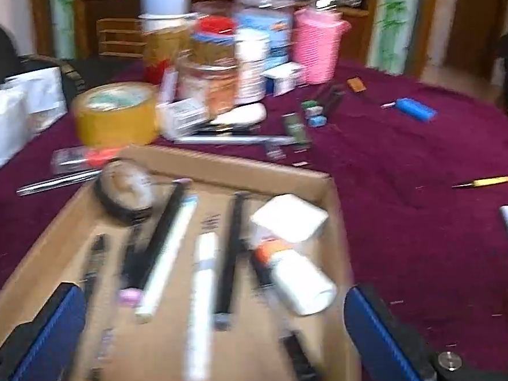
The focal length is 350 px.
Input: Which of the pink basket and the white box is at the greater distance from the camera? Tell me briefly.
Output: I'd go with the pink basket.
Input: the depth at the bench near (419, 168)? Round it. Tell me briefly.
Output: The bench sits about 42 centimetres away.
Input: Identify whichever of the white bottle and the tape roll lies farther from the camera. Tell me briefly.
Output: The tape roll is further.
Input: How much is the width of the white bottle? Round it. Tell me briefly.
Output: 3 centimetres wide.
